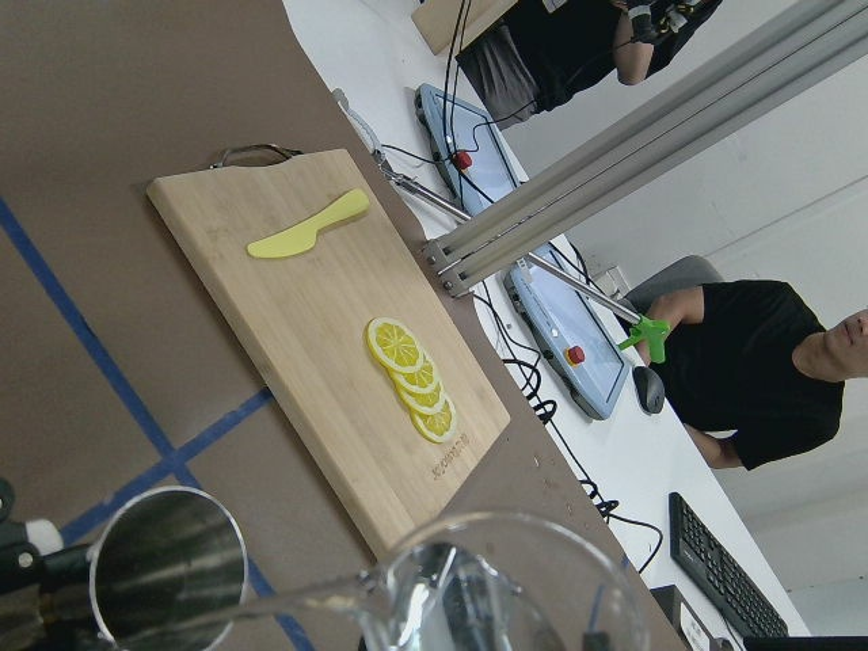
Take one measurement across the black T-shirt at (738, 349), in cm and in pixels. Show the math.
Real size ≈ 48.0 cm
Edges: (716, 284), (777, 459)
Size in pixels = √((777 − 716)² + (459 − 284)²) = 185 px
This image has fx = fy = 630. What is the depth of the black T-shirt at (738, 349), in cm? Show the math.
Depth = focal length × real size / size in pixels = 630 × 48.0 / 185 = 163.5 cm
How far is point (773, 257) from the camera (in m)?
2.302
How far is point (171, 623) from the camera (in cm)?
19.9
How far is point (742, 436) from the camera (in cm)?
165.4
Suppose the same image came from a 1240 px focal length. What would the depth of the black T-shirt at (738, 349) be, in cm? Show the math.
Depth = focal length × real size / size in pixels = 1240 × 48.0 / 185 = 321.7 cm
